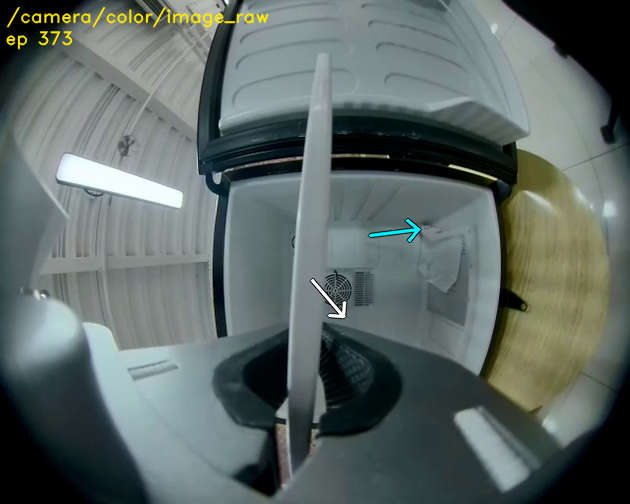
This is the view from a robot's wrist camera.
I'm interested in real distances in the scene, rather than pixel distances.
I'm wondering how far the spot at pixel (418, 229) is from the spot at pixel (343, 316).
8.2 inches
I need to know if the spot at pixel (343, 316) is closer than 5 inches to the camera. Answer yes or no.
no
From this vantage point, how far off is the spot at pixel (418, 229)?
9.4 inches
